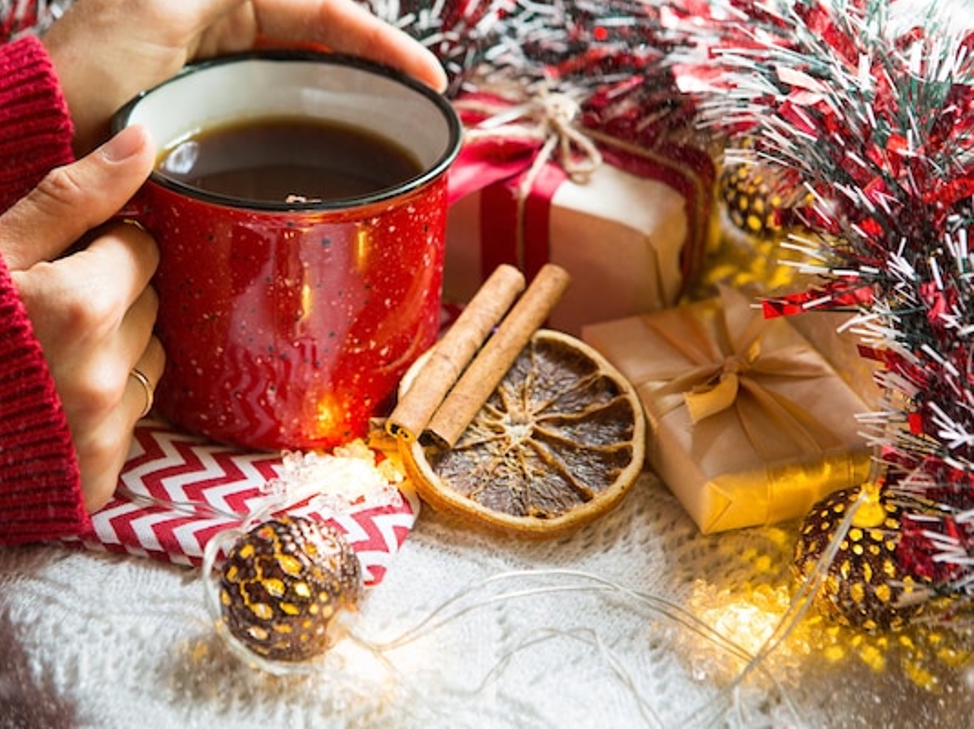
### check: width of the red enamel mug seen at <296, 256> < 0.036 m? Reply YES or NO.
NO

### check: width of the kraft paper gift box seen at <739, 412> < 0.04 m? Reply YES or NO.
NO

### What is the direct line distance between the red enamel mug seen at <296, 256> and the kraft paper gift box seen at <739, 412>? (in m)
0.124 m

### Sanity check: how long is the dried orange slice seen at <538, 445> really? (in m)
0.060 m

